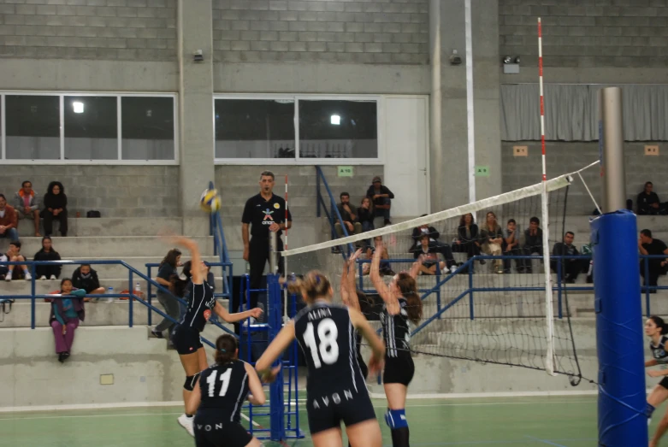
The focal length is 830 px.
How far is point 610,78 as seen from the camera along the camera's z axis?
2028 cm

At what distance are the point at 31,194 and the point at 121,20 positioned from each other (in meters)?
4.54

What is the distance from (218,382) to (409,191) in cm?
1372

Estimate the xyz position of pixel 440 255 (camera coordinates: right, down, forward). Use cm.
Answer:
(199, 59, 1558)

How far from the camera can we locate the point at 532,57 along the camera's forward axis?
793 inches

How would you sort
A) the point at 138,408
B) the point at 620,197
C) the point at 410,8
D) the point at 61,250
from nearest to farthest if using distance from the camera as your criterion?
the point at 620,197 < the point at 138,408 < the point at 61,250 < the point at 410,8

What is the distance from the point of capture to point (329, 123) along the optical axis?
65.0ft

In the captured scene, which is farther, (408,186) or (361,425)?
(408,186)

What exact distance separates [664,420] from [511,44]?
1336 centimetres

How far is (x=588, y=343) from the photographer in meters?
14.3

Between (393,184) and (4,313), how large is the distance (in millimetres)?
9352

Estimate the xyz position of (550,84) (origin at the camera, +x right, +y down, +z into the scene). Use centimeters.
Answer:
(527, -340, 2022)

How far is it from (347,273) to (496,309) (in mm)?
7241

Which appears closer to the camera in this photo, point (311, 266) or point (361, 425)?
point (361, 425)

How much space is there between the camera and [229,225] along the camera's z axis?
18828 mm

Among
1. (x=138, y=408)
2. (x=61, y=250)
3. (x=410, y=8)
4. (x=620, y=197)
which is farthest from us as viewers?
(x=410, y=8)

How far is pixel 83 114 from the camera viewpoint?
755 inches

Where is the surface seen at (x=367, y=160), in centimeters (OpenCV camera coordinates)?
(79, -150, 1962)

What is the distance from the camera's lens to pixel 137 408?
12883mm

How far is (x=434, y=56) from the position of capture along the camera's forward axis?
64.2ft

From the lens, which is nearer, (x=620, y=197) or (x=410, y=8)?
(x=620, y=197)

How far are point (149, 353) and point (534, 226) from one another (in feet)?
24.9

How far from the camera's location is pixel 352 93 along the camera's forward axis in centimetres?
1964
